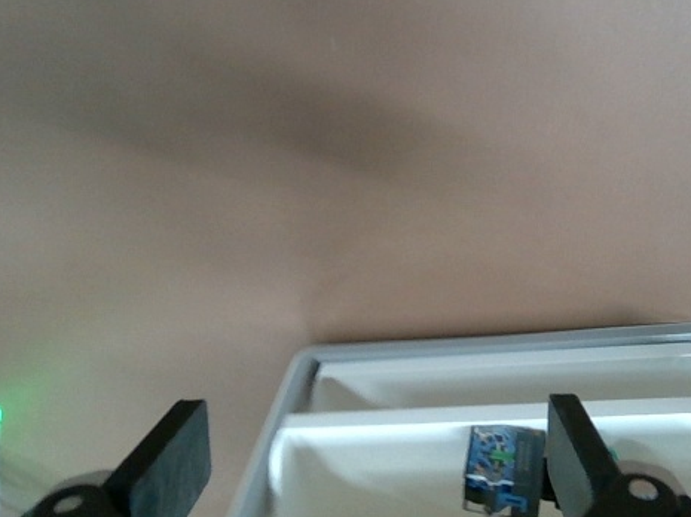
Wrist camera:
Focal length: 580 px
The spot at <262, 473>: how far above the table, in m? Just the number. 0.107
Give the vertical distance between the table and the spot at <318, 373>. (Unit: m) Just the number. 0.024
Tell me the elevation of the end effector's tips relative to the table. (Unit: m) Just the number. 0.189
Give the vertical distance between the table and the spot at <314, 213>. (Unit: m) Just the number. 0.000
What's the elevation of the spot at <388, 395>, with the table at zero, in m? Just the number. 0.032
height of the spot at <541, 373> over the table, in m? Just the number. 0.028
